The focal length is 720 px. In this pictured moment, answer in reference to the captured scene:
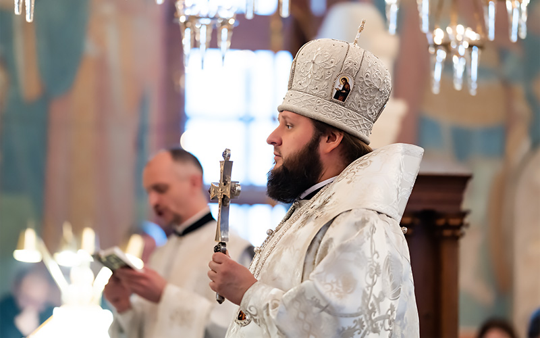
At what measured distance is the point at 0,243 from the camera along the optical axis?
31.0 feet

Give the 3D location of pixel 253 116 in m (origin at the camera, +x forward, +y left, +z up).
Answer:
(11.36, 0.26, 0.82)

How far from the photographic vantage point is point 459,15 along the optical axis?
9.72m

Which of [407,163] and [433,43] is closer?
[407,163]

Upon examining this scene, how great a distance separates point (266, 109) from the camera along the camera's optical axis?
37.2 ft

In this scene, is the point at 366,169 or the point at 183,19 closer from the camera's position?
the point at 366,169

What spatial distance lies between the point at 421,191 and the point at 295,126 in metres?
2.27

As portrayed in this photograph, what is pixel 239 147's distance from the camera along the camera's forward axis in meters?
11.2

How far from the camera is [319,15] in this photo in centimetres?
1021

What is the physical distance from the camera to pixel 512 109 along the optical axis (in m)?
9.69

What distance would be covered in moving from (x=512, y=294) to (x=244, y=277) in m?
7.87

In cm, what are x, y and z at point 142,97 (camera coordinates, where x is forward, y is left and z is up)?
(1016, 180, 101)

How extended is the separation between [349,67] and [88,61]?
791 centimetres

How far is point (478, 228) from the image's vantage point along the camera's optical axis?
9430 millimetres

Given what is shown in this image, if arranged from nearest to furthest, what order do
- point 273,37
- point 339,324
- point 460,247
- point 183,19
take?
point 339,324
point 183,19
point 460,247
point 273,37

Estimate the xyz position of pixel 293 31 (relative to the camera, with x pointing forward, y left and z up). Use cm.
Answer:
(1088, -36, 207)

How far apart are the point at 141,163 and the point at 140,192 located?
41cm

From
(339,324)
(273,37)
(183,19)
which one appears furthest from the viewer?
(273,37)

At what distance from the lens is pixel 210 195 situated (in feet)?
8.14

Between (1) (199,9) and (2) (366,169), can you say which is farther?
(1) (199,9)

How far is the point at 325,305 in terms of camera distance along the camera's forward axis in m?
2.04

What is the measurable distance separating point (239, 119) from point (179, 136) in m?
1.16

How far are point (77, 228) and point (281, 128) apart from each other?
7.59m
